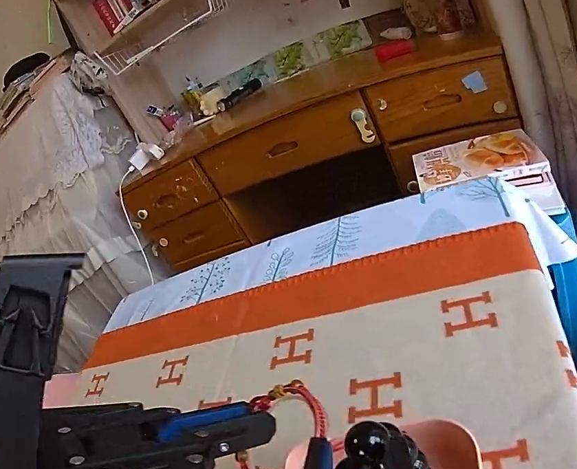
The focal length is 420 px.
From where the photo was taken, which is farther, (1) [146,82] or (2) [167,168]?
(1) [146,82]

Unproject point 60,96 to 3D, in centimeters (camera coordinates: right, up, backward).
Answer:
(-82.1, 54.0, -130.8)

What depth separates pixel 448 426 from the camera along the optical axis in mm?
219

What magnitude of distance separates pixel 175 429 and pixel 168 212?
1.177 meters

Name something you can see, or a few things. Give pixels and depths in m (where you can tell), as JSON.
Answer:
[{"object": "red bracelet", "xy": [316, 408]}, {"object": "pink tray", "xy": [455, 450], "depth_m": 0.223}, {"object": "wooden desk", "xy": [300, 142], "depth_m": 1.075}]

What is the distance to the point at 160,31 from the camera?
1.464m

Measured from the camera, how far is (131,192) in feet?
4.267

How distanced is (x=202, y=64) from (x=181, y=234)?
700 millimetres

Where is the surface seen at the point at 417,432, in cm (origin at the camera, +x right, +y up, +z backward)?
(7.9, -12.1, -23.1)

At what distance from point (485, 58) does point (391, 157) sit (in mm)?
350

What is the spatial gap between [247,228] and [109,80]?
2.479ft

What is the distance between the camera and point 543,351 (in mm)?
267

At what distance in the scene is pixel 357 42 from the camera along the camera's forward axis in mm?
1375

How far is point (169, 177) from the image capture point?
1.239 metres

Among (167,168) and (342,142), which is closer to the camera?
(342,142)

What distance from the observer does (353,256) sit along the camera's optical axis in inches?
19.16

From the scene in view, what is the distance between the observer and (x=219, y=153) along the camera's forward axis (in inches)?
45.76
